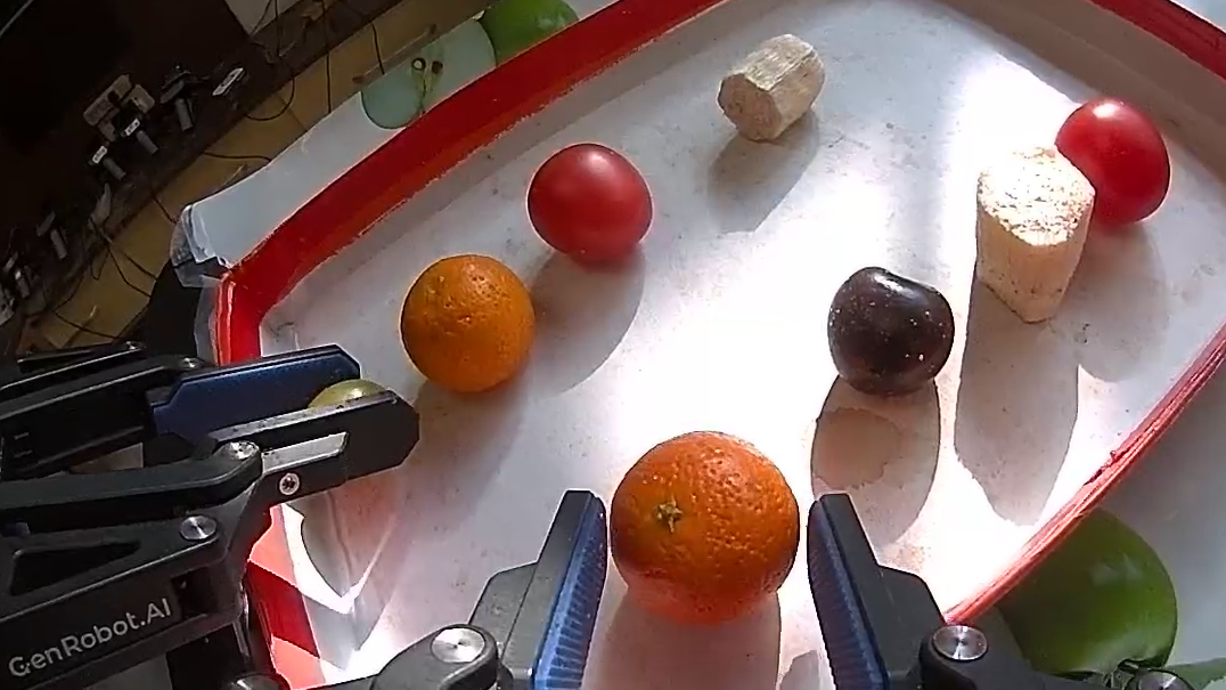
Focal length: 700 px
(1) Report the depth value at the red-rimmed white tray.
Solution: 22.0 cm.
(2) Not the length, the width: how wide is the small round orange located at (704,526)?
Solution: 3.4 cm.
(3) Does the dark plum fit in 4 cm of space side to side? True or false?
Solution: True.
